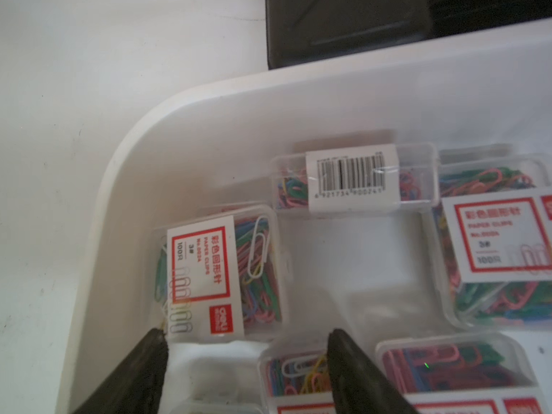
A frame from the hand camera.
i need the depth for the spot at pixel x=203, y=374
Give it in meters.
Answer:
Roughly 0.140 meters.
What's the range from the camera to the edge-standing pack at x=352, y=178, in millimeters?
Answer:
Roughly 104 millimeters.
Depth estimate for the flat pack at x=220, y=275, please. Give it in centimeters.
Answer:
Roughly 10.2 centimeters.
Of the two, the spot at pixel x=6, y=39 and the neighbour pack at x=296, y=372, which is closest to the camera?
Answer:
The neighbour pack at x=296, y=372.
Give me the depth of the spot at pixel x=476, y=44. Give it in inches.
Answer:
Roughly 3.5 inches.
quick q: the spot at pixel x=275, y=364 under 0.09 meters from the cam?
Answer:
No.
